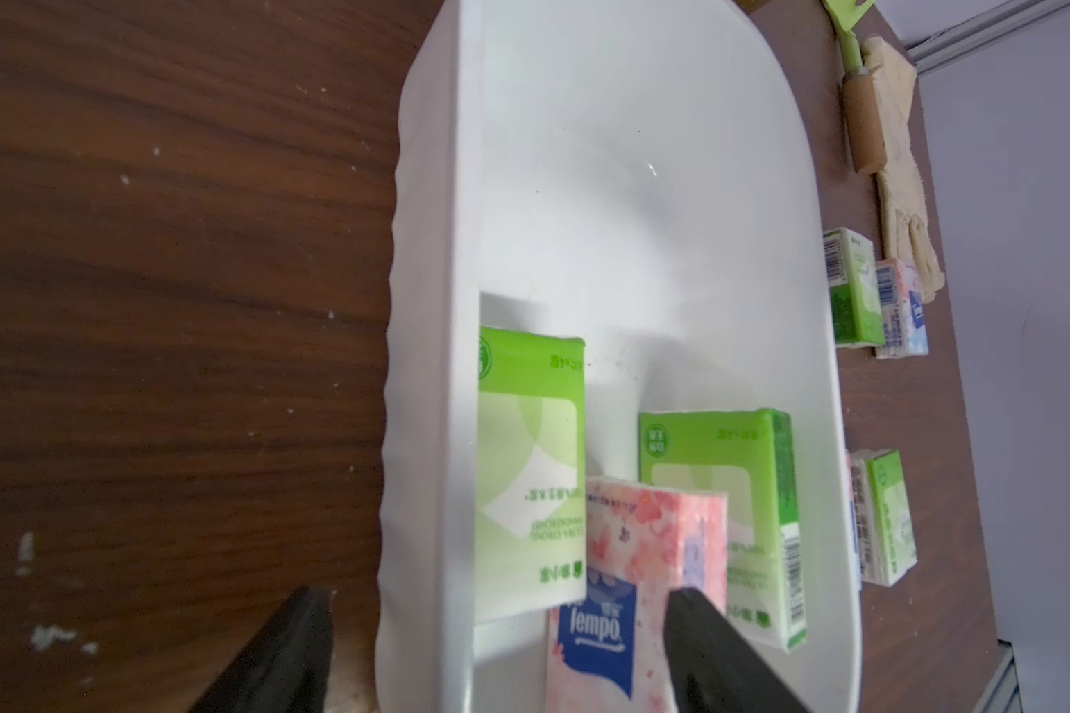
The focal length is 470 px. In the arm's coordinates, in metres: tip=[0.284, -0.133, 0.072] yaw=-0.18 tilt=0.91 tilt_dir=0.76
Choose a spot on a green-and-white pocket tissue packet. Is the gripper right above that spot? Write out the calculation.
Green-and-white pocket tissue packet: pixel (529, 413)
Where the gripper would land: (396, 550)
Error right in the image ≈ 0.023 m
Error up in the image ≈ 0.036 m
Image right, in the arm's axes = (cos(yaw), sin(yaw)) = (cos(-0.18), sin(-0.18)) = (0.984, -0.179)
Image up, in the arm's axes = (-sin(yaw), cos(yaw)) = (0.179, 0.984)
Move = error right × image right + error up × image up = 0.023 × (0.984, -0.179) + 0.036 × (0.179, 0.984) = (0.029, 0.031) m
New position = tip + move = (0.284, -0.133) + (0.029, 0.031) = (0.313, -0.102) m
Distance to move = √(0.029² + 0.031²) = 0.042 m
Lined up (within 0.02 m)? 0.042 ≥ 0.02, so no
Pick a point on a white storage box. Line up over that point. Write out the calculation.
White storage box: pixel (608, 197)
Where the gripper would land: (396, 550)
Error right in the image ≈ 0.089 m
Error up in the image ≈ 0.129 m
Image right, in the arm's axes = (cos(yaw), sin(yaw)) = (cos(-0.18), sin(-0.18)) = (0.984, -0.179)
Image up, in the arm's axes = (-sin(yaw), cos(yaw)) = (0.179, 0.984)
Move = error right × image right + error up × image up = 0.089 × (0.984, -0.179) + 0.129 × (0.179, 0.984) = (0.111, 0.111) m
New position = tip + move = (0.284, -0.133) + (0.111, 0.111) = (0.395, -0.022) m
Distance to move = √(0.111² + 0.111²) = 0.157 m
Lined up before the move (within 0.02 m)? 0.157 ≥ 0.02, so no
